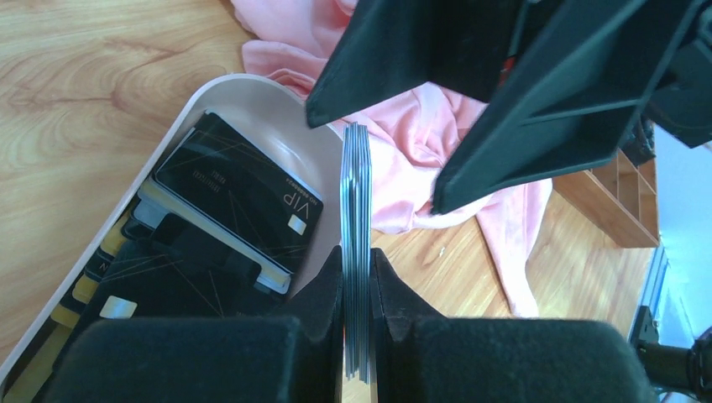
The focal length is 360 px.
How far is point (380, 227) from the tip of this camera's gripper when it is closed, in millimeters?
110

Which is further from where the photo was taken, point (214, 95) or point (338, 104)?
point (214, 95)

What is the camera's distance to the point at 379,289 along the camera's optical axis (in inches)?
3.76

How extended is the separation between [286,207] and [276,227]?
1.5 centimetres

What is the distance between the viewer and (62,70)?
166 mm

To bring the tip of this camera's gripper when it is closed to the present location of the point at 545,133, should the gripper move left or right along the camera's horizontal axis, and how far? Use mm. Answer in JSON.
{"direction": "right", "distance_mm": 63}

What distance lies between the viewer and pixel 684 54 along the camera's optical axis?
0.555 ft

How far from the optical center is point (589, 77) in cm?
12.0

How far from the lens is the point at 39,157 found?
0.516 ft

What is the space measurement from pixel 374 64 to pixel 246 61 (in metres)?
0.10

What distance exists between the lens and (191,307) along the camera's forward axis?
0.540ft

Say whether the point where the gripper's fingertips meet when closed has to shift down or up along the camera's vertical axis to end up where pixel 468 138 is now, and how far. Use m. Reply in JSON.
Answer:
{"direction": "up", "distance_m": 0.038}

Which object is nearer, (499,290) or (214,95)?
(214,95)

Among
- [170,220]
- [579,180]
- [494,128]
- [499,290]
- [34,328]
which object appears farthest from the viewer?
[579,180]

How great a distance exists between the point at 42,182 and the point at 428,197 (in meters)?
0.23

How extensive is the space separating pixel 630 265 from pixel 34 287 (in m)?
0.75

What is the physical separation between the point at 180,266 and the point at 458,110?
0.23 m

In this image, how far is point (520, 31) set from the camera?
14.9cm

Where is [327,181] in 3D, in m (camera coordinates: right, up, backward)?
(-0.022, 0.015, -0.231)

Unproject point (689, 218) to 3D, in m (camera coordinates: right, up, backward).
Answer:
(0.636, -0.026, -0.697)

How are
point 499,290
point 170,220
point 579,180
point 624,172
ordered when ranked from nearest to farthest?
1. point 170,220
2. point 499,290
3. point 579,180
4. point 624,172

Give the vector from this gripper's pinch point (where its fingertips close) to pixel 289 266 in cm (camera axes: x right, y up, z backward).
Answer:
(-3.9, -1.5, -5.0)

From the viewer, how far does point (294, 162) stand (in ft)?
0.74

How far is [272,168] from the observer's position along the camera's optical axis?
0.21 metres

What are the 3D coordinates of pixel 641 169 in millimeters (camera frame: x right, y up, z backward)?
(458, 59, -587)

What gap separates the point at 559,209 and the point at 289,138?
0.39 m

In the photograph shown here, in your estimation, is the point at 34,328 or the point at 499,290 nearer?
the point at 34,328
